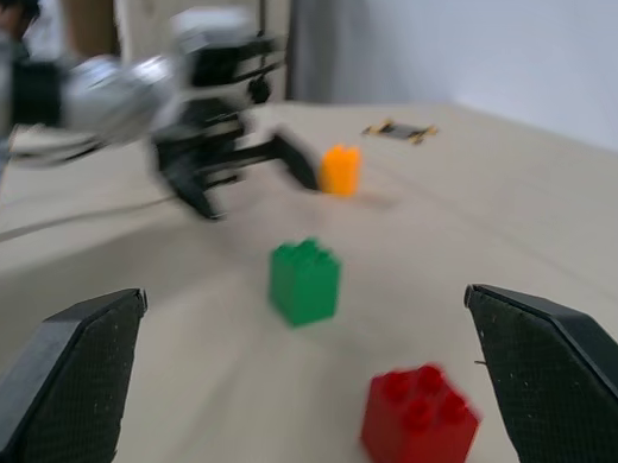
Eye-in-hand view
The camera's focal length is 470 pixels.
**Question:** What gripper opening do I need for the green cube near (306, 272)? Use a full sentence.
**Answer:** The width across the green cube near (306, 272) works out to 41 mm.

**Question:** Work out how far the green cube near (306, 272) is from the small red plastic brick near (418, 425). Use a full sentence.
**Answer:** The segment joining the green cube near (306, 272) and the small red plastic brick near (418, 425) has a length of 117 mm.

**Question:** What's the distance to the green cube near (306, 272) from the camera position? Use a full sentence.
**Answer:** The camera is separated from the green cube near (306, 272) by 265 mm.

